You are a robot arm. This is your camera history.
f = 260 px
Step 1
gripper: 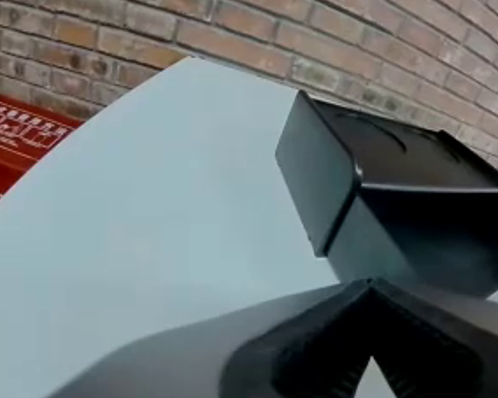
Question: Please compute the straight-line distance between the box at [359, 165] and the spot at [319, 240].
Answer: About 65 mm

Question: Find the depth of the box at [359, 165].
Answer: About 152 mm

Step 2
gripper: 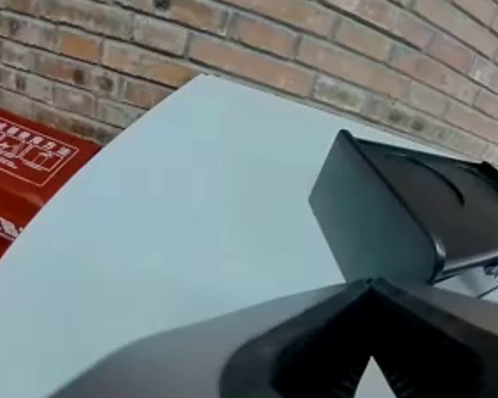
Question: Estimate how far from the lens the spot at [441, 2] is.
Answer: About 307 mm

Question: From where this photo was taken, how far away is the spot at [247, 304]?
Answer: About 165 mm

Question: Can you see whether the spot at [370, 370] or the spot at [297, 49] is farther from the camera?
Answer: The spot at [297, 49]

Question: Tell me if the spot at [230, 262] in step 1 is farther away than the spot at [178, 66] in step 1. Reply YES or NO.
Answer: NO

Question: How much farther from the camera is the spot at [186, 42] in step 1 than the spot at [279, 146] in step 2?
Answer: 169 mm

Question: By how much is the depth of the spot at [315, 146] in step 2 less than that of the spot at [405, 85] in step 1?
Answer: 132 mm

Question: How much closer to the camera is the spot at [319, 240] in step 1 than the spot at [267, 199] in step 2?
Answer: 56 mm

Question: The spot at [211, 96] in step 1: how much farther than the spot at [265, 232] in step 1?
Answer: About 170 mm

